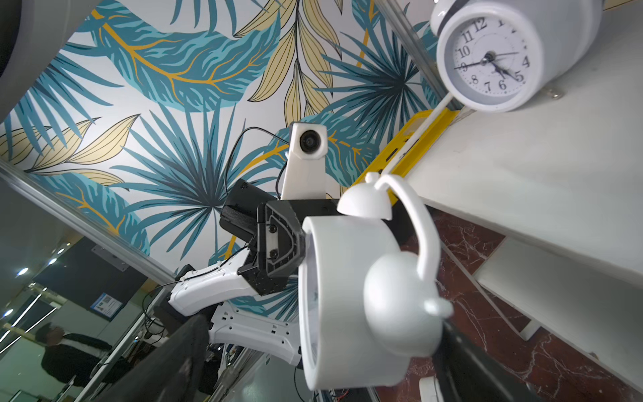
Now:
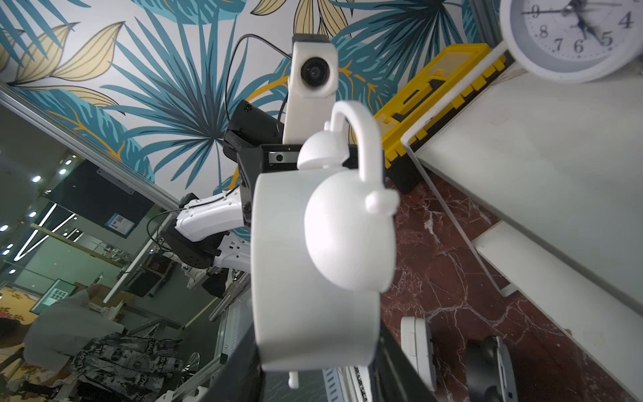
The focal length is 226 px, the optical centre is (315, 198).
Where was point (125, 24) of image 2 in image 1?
[140, 116]
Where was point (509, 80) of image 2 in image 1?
[462, 119]
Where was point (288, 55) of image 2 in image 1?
[280, 130]
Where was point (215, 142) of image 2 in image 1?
[213, 210]
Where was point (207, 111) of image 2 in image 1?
[207, 182]
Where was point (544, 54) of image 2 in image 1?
[480, 95]
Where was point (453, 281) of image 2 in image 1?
[468, 331]
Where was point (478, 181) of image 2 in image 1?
[453, 196]
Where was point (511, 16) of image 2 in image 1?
[447, 72]
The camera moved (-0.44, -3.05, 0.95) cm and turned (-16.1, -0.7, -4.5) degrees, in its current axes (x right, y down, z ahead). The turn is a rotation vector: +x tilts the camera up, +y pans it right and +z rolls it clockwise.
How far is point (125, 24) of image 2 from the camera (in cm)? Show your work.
Match in image 1: (140, 116)
Lens distortion: small, but non-square pixels can throw off triangulation
Depth by eye ≈ 50.5 cm
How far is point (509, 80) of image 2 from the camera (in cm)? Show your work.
Match in image 1: (462, 119)
Lens distortion: small, but non-square pixels can throw off triangulation
Depth by eye ≈ 19.5 cm
